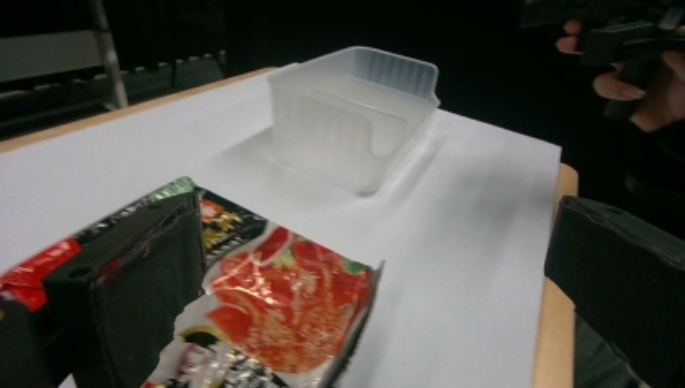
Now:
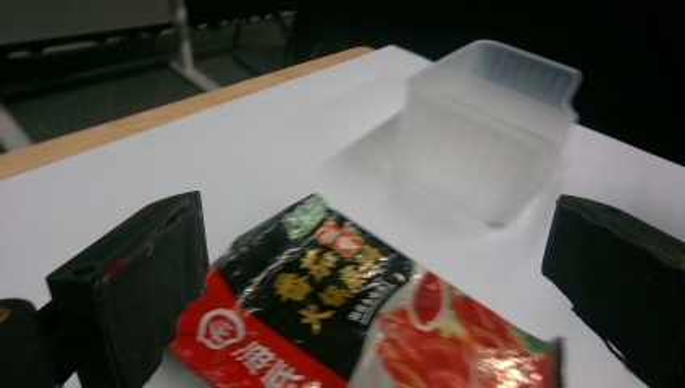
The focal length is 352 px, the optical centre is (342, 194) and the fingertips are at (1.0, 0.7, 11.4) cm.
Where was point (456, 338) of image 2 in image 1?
[286, 268]
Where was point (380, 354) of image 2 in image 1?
[216, 285]
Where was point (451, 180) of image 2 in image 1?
[320, 159]
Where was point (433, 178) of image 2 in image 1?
[307, 161]
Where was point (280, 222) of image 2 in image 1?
[147, 199]
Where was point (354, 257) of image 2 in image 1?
[214, 221]
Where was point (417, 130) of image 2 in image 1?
[283, 119]
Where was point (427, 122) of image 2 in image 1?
[291, 111]
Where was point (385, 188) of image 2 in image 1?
[266, 174]
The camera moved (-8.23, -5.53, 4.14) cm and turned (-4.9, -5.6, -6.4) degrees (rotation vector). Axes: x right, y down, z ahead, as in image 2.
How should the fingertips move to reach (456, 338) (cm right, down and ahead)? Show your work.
Match in image 1: (286, 268)
Lens distortion: small
With the camera's turn undone = (286, 268) rotated by (4.9, 5.6, 6.4) degrees = (315, 232)
Shift in x = 315 - 456 = -141 px
Pixels from centre = 315 - 342 = -27 px
Depth = (focal length · move right - pixels from centre · move ahead) / shift = (352 · (-8.23) - (-27) · 4.14) / (-141) = (-2896.96 - (-111.78)) / (-141) = -2785.18 / (-141) = 19.8 cm
Right of the camera = (x - centre x) · depth / focal length = (456 - 342) · 19.8 / 352 = 6.4 cm
Down from the camera = (y - centre y) · depth / focal length = (338 - 194) · 19.8 / 352 = 8.1 cm
Offset = (right, down, depth) - fingertips = (6.4, 8.1, 19.8) - (1.0, 0.7, 11.4) = (5.4, 7.4, 8.4) cm
Is that point where the fingertips would close? no
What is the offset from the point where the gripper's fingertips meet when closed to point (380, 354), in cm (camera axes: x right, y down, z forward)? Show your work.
Match in image 1: (216, 285)
Lens distortion: small
With the camera's turn undone = (216, 285) rotated by (4.9, 5.6, 6.4) degrees = (248, 239)
Shift in x = 248 - 380 = -132 px
Pixels from centre = 248 - 342 = -94 px
Depth = (focal length · move right - pixels from centre · move ahead) / shift = (352 · (-8.23) - (-94) · 4.14) / (-132) = (-2896.96 - (-389.16)) / (-132) = -2507.8 / (-132) = 19.0 cm
Right of the camera = (x - centre x) · depth / focal length = (380 - 342) · 19.0 / 352 = 2.1 cm
Down from the camera = (y - centre y) · depth / focal length = (354 - 194) · 19.0 / 352 = 8.6 cm
Offset = (right, down, depth) - fingertips = (2.1, 8.6, 19.0) - (1.0, 0.7, 11.4) = (1.1, 7.9, 7.6) cm
Is that point where the fingertips would close? no
